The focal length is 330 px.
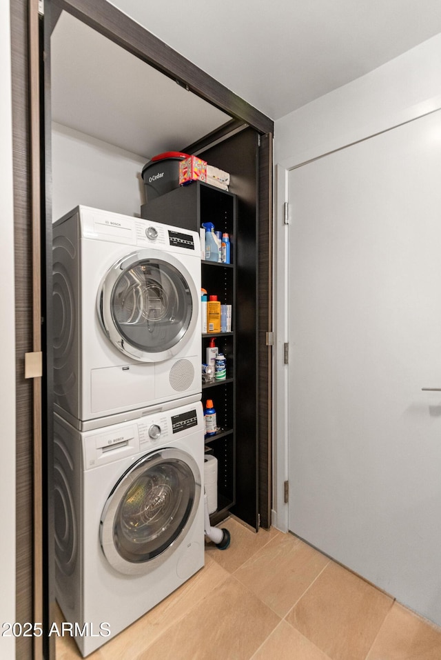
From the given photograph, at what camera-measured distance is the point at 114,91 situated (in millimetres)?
1649

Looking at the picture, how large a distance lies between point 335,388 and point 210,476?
91 cm

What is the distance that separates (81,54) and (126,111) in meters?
0.38

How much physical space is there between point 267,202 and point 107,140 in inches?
43.2

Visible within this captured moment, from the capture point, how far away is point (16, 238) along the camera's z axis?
105 centimetres

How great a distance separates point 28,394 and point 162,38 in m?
1.50

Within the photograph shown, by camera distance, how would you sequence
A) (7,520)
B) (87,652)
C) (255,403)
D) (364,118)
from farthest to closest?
(255,403) → (364,118) → (87,652) → (7,520)

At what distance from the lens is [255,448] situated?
1.99 metres

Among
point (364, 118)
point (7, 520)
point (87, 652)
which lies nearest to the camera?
point (7, 520)

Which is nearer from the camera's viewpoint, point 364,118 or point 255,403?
point 364,118

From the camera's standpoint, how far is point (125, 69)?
1.50 m

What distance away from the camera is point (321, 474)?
70.6 inches

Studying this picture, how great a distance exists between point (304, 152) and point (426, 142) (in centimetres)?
59

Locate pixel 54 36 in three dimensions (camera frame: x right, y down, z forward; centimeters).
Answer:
(-67, -118, 134)

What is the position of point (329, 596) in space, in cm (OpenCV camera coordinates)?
(50, 124, 155)

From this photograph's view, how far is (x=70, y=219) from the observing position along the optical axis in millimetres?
1319

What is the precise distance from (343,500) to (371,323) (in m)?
0.91

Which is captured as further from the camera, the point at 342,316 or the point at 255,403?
the point at 255,403

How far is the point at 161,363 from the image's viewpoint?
1.51 meters

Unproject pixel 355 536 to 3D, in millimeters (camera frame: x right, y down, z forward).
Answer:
(677, 1033, 1665)

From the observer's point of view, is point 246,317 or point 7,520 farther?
point 246,317

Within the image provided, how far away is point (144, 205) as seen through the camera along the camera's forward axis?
2.21 metres

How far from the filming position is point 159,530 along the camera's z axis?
1.50 m
